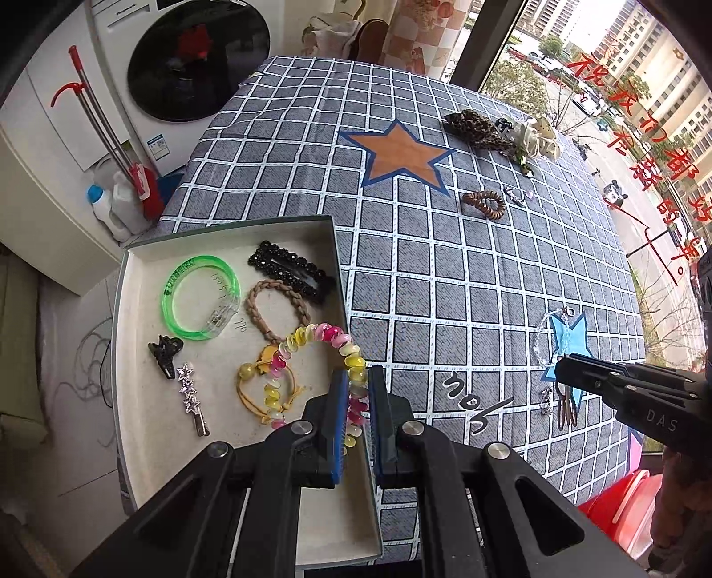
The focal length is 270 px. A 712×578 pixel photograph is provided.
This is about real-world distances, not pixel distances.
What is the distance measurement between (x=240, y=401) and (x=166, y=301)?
0.112 metres

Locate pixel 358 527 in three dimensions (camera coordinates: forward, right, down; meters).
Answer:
(0.179, -0.001, 0.193)

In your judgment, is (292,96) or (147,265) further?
(292,96)

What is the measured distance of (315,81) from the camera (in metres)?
0.361

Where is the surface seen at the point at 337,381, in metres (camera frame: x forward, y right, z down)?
(0.108, -0.009, 0.031)

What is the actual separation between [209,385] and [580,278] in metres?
0.478

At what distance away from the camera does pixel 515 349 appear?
25.5 centimetres

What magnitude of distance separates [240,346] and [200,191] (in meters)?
0.187

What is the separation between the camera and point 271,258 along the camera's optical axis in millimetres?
241

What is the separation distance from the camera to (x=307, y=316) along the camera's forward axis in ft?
0.743

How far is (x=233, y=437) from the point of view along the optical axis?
0.625 feet

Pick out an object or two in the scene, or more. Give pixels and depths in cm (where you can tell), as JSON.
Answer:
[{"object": "pink-and-yellow beaded bracelet", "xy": [312, 337]}, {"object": "green bangle", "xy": [200, 295]}, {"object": "white jewelry box", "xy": [133, 399], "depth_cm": 17.9}]

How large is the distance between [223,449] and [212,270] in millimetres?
206

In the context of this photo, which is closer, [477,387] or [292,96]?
[477,387]

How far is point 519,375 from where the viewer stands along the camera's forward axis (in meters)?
0.246

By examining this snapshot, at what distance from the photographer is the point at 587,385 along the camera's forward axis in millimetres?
128

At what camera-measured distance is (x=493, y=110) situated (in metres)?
0.421
